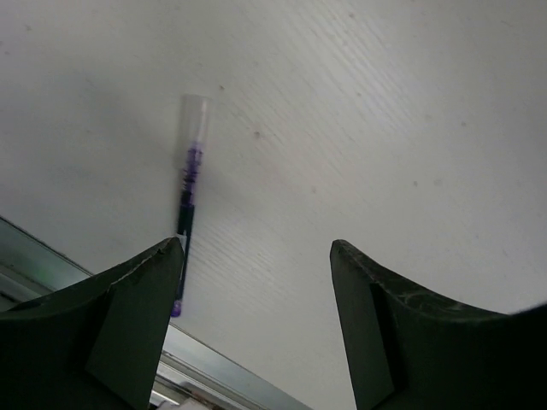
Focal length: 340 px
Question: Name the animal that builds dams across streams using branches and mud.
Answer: The beaver.

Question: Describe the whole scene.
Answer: A slim pen with a clear cap and a dark, purplish body lies on a pale, lightly speckled surface. Two black gripper fingers reach in from the bottom corners, and a metallic strip runs along the edge of the surface at the lower left. The lighting is rather dim.

Question: From where this photo was taken, how far away is the spot at 182,240? (Unit: cm) Round it.
Answer: The distance from the camera to the spot at 182,240 is 21 centimetres.

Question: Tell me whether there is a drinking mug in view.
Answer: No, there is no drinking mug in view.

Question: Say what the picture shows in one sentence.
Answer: The picture shows a capped pen lying on a pale surface, with two black gripper fingers in the foreground.

